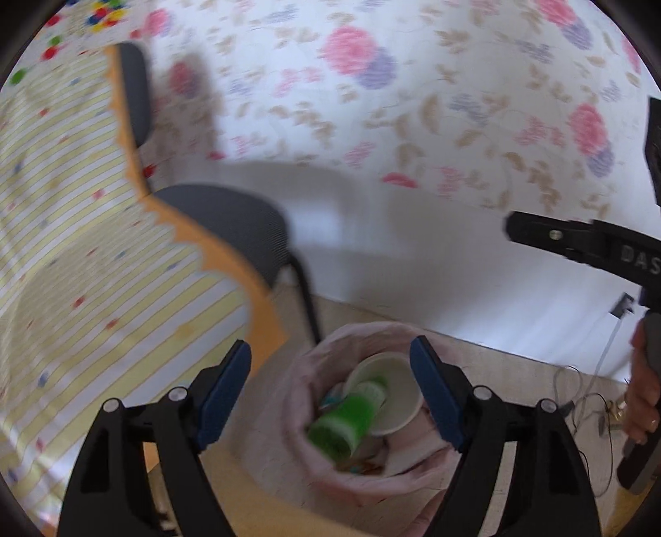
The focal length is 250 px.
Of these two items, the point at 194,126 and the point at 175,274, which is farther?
the point at 194,126

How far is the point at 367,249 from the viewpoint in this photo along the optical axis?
24.80 inches

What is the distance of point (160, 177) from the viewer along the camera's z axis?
26.96 inches

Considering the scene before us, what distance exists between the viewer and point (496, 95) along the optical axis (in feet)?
0.946

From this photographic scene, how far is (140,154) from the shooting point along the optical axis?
580mm

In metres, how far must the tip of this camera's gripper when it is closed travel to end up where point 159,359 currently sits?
0.122

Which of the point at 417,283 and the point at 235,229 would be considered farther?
the point at 417,283

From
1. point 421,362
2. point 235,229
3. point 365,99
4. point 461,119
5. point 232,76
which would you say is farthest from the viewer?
point 232,76

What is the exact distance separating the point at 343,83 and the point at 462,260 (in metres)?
0.465

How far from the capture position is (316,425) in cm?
29.0

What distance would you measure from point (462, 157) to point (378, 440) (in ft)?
1.803

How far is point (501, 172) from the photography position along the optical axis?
14.89 inches

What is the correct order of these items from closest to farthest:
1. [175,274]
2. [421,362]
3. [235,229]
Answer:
[421,362]
[175,274]
[235,229]

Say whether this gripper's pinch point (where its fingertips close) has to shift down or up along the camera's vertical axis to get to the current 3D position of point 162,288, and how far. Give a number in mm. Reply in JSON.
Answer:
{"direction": "up", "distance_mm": 27}

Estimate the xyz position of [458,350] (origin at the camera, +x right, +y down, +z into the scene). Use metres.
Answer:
(0.393, 0.218, 0.684)

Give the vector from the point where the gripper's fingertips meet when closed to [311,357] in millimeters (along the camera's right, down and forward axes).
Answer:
(-26, 78, 224)

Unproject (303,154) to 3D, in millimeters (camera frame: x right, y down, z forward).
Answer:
(-58, -279, 523)

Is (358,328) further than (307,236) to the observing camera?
No

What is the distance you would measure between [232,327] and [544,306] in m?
0.735

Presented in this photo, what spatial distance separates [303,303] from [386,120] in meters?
0.374

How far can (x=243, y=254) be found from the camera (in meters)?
0.217

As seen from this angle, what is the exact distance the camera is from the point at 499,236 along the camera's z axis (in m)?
0.463

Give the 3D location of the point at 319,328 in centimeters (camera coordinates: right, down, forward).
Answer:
(-1.5, 7.2, 36.9)

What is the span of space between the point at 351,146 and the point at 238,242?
367mm

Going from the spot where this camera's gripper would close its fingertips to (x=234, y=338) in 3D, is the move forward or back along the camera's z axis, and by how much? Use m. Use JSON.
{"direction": "forward", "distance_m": 0.052}

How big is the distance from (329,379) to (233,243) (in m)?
0.291

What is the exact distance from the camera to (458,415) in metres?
0.061
